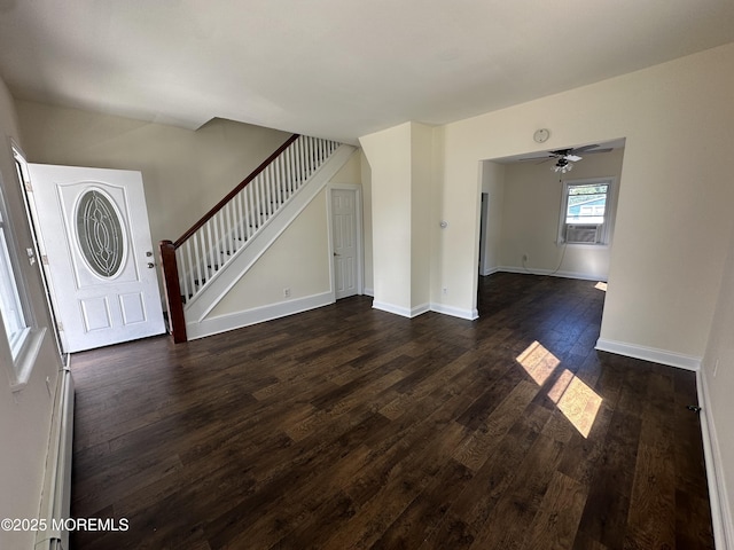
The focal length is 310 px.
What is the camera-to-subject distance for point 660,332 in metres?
2.89

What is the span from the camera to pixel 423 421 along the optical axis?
221 centimetres

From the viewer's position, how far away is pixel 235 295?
414cm

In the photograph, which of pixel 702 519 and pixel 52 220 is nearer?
pixel 702 519

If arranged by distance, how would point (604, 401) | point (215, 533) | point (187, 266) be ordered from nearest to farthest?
point (215, 533), point (604, 401), point (187, 266)

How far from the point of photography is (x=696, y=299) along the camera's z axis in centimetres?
267

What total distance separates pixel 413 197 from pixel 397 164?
19.8 inches

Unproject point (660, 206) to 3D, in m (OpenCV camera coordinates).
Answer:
(2.58, -0.60, 2.72)

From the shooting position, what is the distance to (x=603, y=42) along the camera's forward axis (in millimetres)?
2201

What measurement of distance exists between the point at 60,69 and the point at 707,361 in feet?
19.0

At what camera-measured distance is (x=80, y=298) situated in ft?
11.2

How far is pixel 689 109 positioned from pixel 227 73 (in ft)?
12.4

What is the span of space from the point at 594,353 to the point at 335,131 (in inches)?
159

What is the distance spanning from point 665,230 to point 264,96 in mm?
3881

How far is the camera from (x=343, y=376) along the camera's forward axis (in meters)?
2.85

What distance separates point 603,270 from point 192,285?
7.44 m

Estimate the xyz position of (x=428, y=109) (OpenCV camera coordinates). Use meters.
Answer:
(0.69, -1.86, 3.48)

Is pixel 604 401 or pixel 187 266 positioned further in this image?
pixel 187 266

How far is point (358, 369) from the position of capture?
9.76 feet

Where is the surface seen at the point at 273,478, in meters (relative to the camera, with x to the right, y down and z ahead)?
(-0.53, 1.15, 1.75)

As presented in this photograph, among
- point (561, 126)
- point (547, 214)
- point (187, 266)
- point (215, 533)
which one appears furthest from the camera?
point (547, 214)

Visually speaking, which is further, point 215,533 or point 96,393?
point 96,393

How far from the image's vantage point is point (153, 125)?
412cm
